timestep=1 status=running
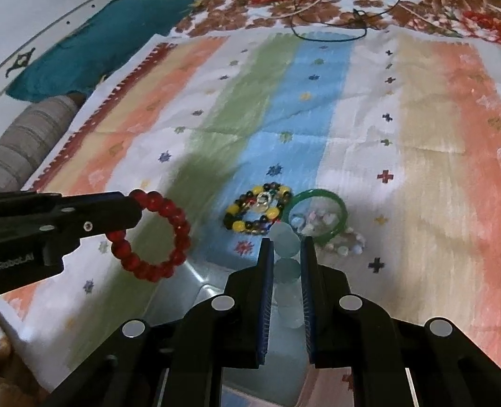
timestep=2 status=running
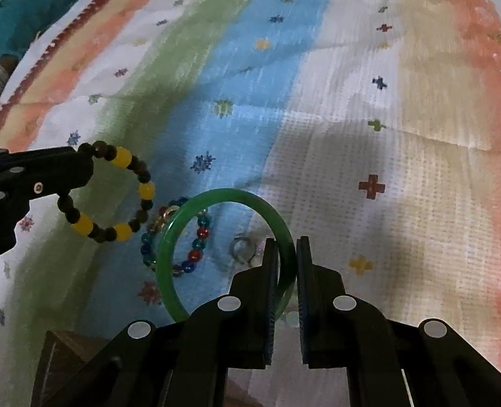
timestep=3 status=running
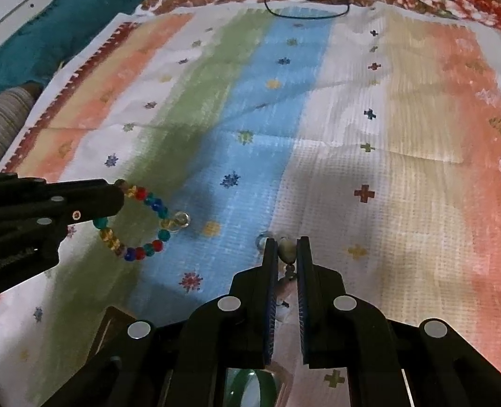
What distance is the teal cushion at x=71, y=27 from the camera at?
580 mm.
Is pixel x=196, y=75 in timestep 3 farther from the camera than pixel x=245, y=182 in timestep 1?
Yes.
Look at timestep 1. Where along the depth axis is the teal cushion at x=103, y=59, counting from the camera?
695 mm.
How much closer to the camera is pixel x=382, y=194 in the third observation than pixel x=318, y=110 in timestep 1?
163 mm.
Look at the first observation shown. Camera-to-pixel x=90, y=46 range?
688 mm.
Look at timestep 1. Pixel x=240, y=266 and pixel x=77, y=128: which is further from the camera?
Pixel x=77, y=128.
